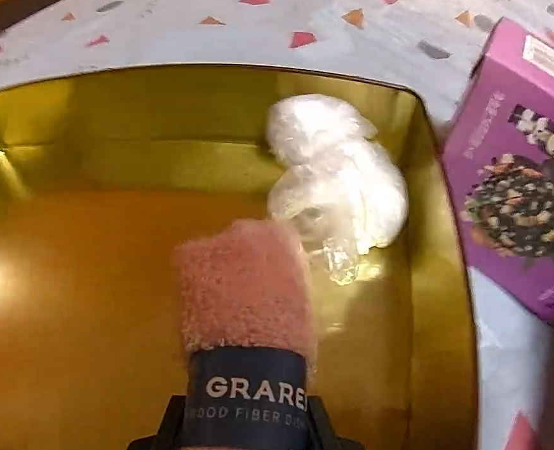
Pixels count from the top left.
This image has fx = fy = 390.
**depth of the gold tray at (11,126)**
215 mm

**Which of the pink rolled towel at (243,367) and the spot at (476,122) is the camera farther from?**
the spot at (476,122)

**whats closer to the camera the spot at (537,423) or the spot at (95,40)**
the spot at (537,423)

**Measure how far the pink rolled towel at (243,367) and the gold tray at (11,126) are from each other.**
235 mm

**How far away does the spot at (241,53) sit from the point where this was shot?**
290 mm

